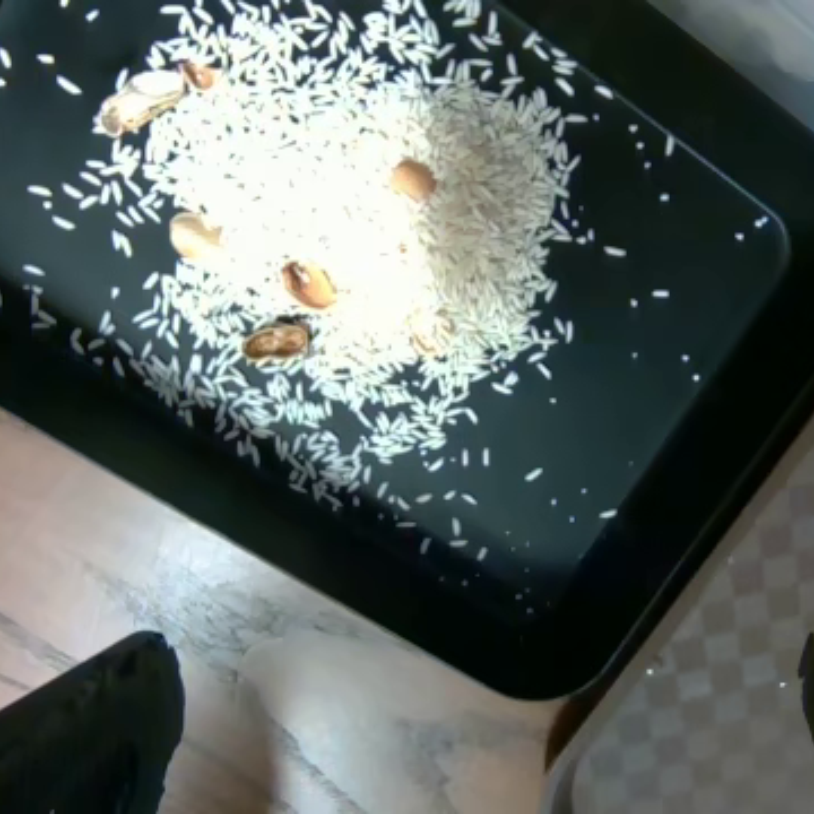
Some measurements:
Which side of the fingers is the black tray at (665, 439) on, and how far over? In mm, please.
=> right: 63 mm
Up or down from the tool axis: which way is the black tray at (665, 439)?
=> down
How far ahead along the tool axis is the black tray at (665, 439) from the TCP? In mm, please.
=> 154 mm
